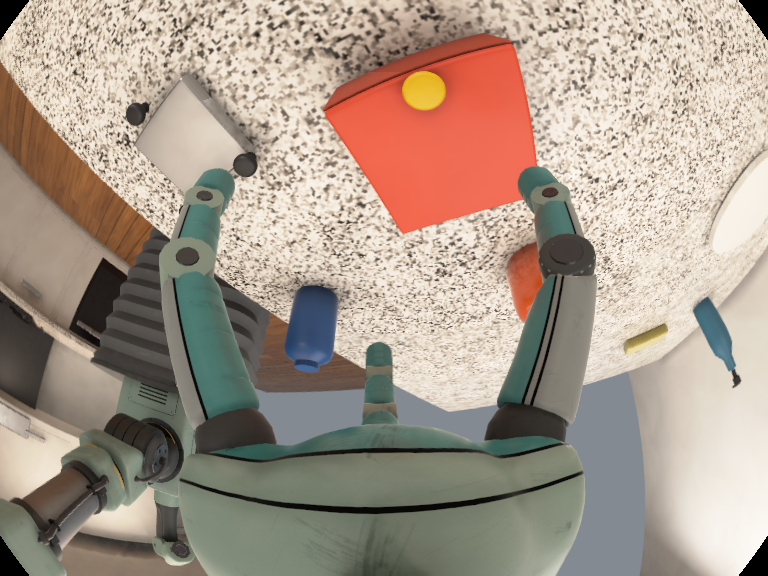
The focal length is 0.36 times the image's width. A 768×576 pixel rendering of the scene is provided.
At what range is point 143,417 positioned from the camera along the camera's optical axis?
340mm

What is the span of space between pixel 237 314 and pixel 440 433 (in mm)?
583

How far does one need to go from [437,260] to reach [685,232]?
439 mm

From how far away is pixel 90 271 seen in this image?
1.389 m

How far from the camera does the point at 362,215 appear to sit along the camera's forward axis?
11.06 inches

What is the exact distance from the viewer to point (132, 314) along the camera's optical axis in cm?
41.8

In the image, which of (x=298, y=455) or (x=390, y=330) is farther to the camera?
(x=390, y=330)

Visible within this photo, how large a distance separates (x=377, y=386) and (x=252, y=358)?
0.547 meters

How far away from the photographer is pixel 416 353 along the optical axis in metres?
0.613

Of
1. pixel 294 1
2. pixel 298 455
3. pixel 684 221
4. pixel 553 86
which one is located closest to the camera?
pixel 298 455

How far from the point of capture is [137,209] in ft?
0.814

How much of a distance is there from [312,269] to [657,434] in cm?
204.1

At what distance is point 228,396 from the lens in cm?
4.8

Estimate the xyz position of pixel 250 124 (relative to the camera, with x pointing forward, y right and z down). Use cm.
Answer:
(18.8, -11.4, -14.0)

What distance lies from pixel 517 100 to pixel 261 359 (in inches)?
163.72

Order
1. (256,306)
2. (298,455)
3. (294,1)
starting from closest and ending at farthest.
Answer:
(298,455) < (294,1) < (256,306)

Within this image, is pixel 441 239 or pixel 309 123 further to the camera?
pixel 441 239

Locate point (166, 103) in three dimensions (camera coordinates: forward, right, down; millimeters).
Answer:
(141, -182, -154)

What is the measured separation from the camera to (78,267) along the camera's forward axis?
127.6cm

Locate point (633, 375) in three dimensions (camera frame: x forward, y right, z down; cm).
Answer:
(129.6, 174.8, 61.3)

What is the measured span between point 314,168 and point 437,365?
1.940 ft

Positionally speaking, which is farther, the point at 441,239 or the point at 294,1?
the point at 441,239

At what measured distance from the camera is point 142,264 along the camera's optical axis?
47.8 cm
